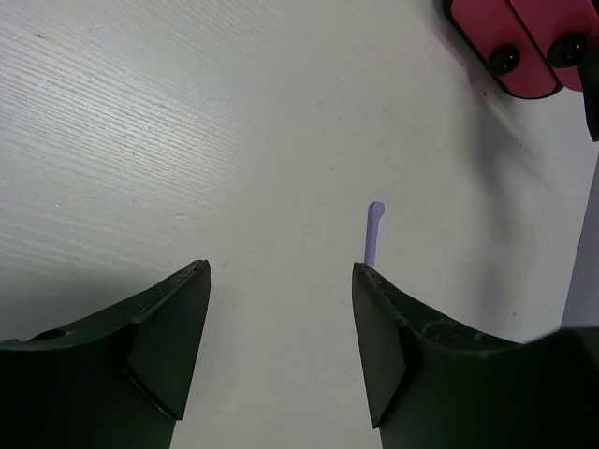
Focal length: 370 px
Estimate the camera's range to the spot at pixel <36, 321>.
0.207 m.

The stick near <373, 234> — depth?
0.349 m.

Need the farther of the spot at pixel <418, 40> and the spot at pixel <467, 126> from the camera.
The spot at pixel <467, 126>.

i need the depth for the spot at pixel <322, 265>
0.319 m.

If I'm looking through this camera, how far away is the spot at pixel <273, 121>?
0.280 m.

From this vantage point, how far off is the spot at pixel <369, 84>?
0.330 m.

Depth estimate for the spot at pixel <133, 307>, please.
0.095 m.

